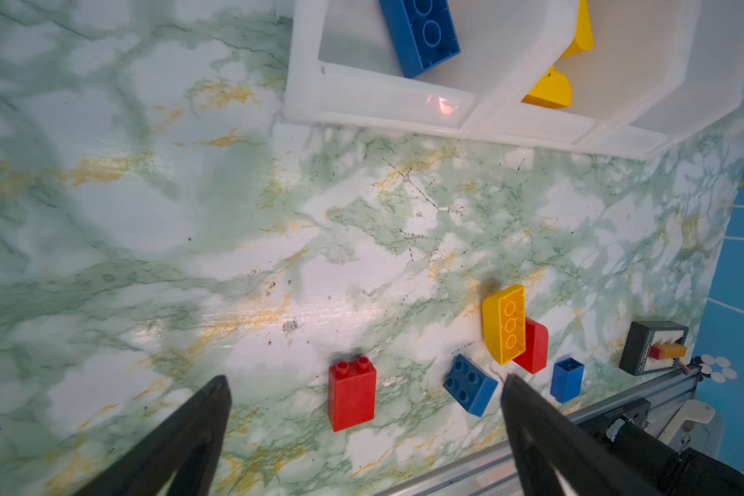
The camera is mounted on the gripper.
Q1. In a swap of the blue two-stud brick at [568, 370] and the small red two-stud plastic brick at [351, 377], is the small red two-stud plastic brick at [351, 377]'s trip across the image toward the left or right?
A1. Right.

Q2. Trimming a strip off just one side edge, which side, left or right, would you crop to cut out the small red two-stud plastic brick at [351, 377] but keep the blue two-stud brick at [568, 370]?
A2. Left.

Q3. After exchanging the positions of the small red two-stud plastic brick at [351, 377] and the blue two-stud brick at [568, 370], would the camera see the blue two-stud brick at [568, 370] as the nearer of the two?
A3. Yes.

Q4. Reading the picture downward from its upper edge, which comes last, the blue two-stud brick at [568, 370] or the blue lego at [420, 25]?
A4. The blue two-stud brick.

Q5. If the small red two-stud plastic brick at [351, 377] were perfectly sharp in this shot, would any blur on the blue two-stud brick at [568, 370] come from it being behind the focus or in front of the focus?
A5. Behind the focus.

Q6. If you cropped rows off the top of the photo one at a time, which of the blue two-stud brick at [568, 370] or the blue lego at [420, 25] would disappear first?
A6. The blue lego.

